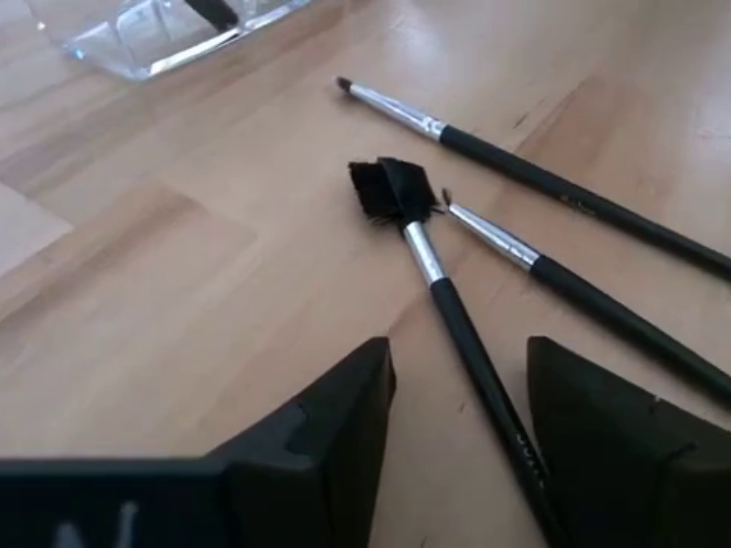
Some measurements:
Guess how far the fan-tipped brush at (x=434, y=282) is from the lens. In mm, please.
112mm
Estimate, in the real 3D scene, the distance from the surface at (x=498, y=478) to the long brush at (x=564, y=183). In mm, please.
82mm
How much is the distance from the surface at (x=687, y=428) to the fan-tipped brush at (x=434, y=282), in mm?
61mm
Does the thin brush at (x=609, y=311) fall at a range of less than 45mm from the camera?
no
